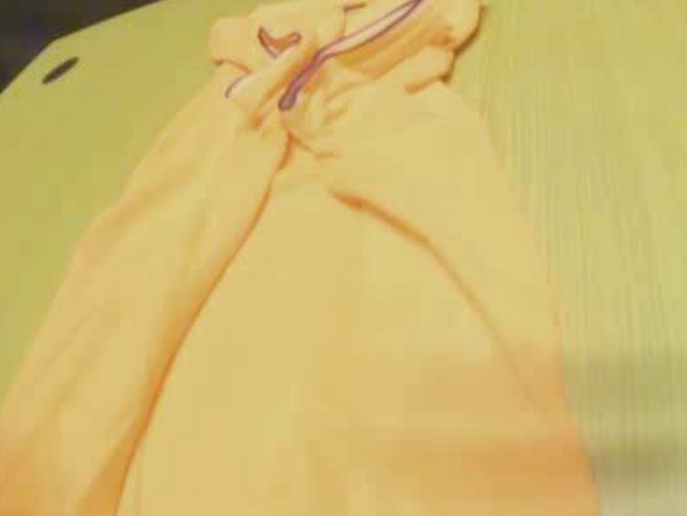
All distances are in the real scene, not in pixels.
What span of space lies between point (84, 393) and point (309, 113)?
0.21m

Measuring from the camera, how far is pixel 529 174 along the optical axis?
10.06 inches

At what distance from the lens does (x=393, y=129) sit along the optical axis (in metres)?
0.30

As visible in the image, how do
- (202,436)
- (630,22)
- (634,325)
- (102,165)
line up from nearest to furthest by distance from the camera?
(634,325), (202,436), (630,22), (102,165)

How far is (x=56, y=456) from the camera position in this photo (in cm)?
22.0

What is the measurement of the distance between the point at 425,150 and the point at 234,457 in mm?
181

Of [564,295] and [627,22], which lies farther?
[627,22]

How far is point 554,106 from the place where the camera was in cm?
28.7

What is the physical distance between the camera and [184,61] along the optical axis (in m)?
0.49

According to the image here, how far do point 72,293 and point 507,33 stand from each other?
330mm

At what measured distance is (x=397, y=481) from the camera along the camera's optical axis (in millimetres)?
176

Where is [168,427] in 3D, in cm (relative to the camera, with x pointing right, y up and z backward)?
(-7.5, -7.6, -22.1)

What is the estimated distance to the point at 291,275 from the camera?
0.838ft

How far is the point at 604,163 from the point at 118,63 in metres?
0.52

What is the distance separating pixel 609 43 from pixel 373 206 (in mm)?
210

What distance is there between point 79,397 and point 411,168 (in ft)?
0.64

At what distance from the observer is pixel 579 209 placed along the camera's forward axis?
0.761ft

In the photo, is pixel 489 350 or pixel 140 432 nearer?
pixel 489 350

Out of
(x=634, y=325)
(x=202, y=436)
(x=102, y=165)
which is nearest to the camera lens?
(x=634, y=325)

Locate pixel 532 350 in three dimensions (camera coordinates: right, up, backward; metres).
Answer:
(0.066, -0.037, -0.192)

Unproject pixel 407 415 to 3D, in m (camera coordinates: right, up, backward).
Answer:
(0.021, -0.062, -0.192)

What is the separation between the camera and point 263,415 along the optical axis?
0.692ft

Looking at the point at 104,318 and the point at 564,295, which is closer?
the point at 564,295
